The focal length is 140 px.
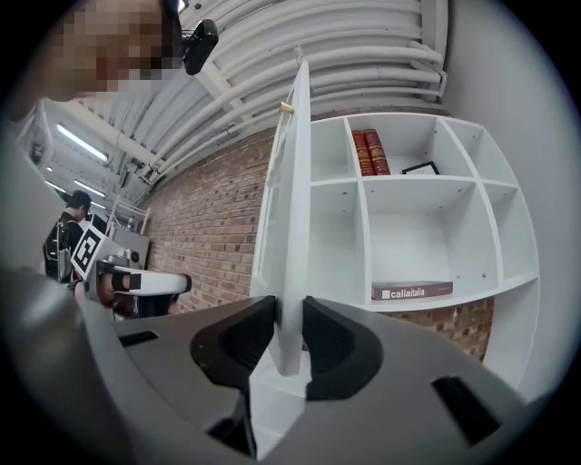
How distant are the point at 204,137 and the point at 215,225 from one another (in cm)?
100.6

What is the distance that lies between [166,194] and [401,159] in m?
2.747

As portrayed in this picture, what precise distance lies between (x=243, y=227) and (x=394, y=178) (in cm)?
79.4

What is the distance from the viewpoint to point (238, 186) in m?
0.980

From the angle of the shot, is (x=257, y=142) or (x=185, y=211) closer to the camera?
(x=257, y=142)

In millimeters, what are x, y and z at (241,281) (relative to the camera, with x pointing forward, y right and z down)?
(740, -285, 287)

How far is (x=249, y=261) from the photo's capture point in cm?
75.7

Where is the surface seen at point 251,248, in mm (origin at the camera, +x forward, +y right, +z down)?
(775, -229, 99)

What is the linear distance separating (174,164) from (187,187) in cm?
50.5

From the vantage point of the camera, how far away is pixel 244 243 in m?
0.803

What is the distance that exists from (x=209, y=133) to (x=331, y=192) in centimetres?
145.5

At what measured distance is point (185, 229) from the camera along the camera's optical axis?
1127 millimetres

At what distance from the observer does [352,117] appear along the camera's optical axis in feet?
1.344

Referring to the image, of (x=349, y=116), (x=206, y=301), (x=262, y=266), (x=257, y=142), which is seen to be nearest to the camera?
(x=262, y=266)

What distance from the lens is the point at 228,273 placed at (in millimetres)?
788

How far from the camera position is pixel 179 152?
4.121 feet

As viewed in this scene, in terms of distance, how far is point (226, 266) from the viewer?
809 mm

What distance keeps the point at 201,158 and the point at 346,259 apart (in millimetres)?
1964

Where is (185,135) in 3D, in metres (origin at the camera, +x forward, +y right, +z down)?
(1.149, -1.198, -1.092)

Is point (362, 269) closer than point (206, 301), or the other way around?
point (362, 269)

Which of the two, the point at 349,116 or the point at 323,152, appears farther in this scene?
the point at 323,152

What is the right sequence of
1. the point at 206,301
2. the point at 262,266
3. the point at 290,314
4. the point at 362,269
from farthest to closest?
the point at 206,301 → the point at 262,266 → the point at 362,269 → the point at 290,314

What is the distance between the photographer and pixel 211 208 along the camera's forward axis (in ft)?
3.412
